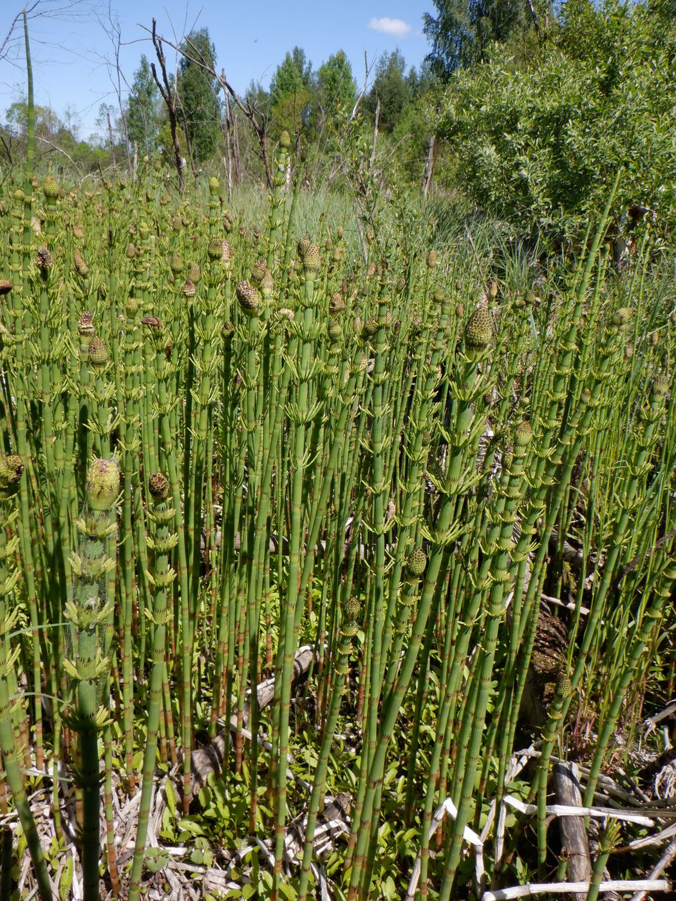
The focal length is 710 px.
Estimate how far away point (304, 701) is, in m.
1.289
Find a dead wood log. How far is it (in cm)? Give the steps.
Position in the image: (219, 743)
Opposite edges: (192, 793), (311, 645)
Size in pixels = √((311 - 192)² + (793 - 645)²) = 190 px
Physical size ≈ 31.1 cm
Depth = focal length × physical size / size in pixels = 710 × 31.1 / 190 = 116.2 cm
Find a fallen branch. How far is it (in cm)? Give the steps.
Position in the image: (581, 811)
Opposite edges: (505, 802), (673, 815)
Size in pixels = √((673 - 505)² + (815 - 802)²) = 169 px
Physical size ≈ 23.2 cm
Depth = focal length × physical size / size in pixels = 710 × 23.2 / 169 = 97.5 cm
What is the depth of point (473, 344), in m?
0.674
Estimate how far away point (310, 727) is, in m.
1.253
